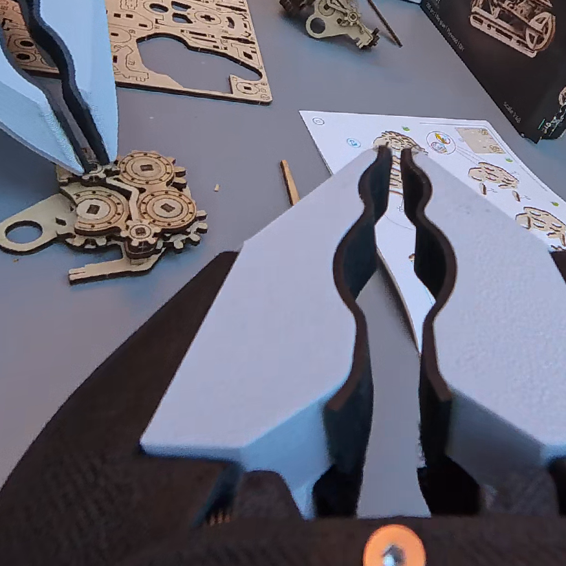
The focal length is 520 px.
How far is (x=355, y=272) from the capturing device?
0.337ft

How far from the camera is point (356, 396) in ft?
0.25

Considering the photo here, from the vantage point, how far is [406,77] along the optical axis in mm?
338

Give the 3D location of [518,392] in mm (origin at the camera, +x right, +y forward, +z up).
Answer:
(32, 68, -15)

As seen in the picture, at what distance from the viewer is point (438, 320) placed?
0.263 feet

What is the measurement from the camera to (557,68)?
288 millimetres

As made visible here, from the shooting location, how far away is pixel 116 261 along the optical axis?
197mm

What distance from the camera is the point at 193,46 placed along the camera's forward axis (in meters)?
0.29

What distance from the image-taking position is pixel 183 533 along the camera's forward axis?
0.07 metres

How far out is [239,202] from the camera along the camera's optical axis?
0.23 meters

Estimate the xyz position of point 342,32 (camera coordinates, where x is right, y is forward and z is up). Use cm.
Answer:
(4.0, 33.2, 17.0)

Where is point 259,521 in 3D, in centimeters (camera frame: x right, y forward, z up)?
(-0.1, 6.2, -2.5)

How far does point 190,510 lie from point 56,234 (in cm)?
15.4
